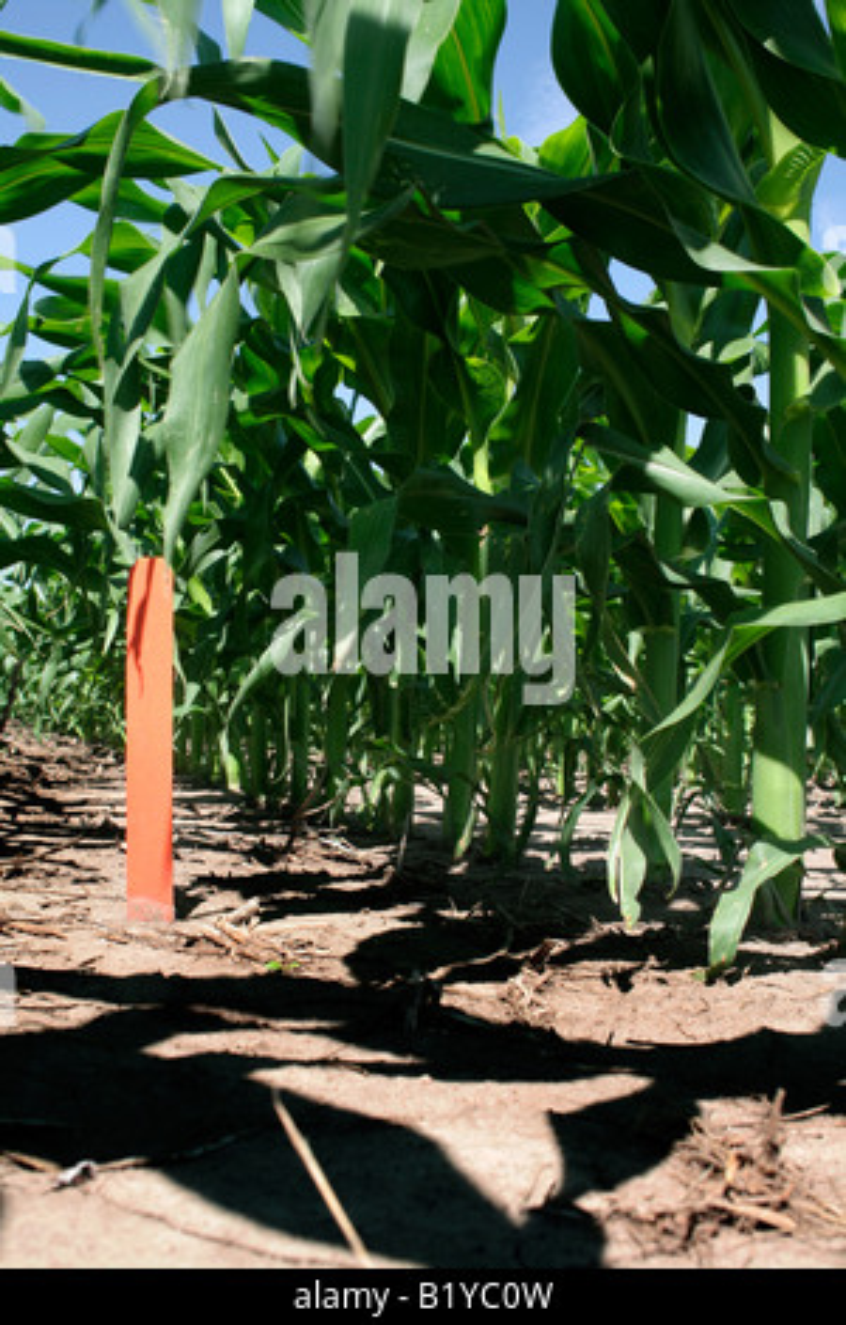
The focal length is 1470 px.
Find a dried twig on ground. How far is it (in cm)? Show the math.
Pixel: (322, 1182)
Opposite edges: (274, 1092), (370, 1267)
Size in pixels = sqrt((370 - 274)^2 + (1267 - 1092)^2) = 200 px
Actual size ≈ 6.5 cm
Distance from the camera = focal length * actual size / size in pixels = 1470 * 6.5 / 200 = 47.8 cm
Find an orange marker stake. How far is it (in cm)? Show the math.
Pixel: (150, 742)
Opposite edges: (150, 559), (150, 920)
Size in pixels = 920 - 559 = 361 px
Actual size ≈ 20.8 cm
Distance from the camera = focal length * actual size / size in pixels = 1470 * 20.8 / 361 = 84.7 cm
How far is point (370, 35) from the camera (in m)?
0.43
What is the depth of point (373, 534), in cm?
77.5
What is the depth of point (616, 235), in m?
0.68
